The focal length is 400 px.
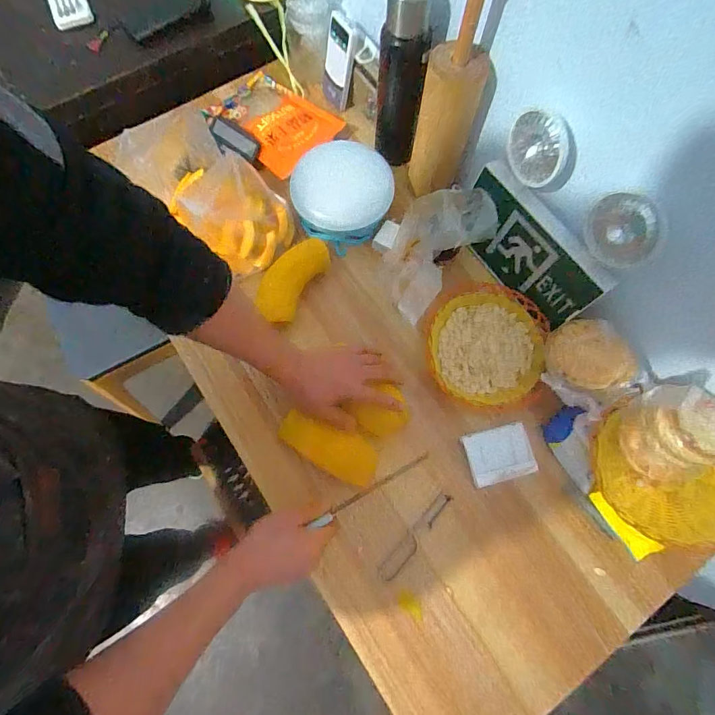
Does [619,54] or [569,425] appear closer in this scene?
[619,54]

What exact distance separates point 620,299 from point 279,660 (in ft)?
4.34

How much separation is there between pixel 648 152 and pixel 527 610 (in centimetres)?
64.5

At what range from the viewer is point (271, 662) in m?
1.21

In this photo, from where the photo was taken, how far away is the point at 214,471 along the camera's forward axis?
41.75 inches

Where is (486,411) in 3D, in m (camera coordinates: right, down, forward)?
(0.205, 0.086, 0.642)

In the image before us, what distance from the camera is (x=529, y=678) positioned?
0.55m

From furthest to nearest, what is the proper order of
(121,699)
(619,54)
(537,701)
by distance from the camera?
(537,701), (619,54), (121,699)

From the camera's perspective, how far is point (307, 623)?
1.25 metres

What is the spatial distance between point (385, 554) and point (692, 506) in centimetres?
42.1

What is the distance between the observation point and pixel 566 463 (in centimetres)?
62.4

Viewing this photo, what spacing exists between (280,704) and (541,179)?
1.47 meters

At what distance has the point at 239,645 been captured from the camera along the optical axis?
1.23 meters

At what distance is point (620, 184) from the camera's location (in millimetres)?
555

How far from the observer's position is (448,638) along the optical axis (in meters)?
0.56

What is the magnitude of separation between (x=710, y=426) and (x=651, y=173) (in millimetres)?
339

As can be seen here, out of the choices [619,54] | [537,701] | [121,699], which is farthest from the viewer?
[537,701]

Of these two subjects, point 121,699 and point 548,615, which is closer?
point 121,699

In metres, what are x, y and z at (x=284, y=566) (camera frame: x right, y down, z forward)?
(-0.087, 0.249, 0.483)

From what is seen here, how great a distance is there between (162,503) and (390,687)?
3.398ft

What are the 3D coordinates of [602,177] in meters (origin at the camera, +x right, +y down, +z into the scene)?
(0.343, -0.252, 0.567)

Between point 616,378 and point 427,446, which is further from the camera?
point 427,446

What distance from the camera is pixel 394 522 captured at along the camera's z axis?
0.60m
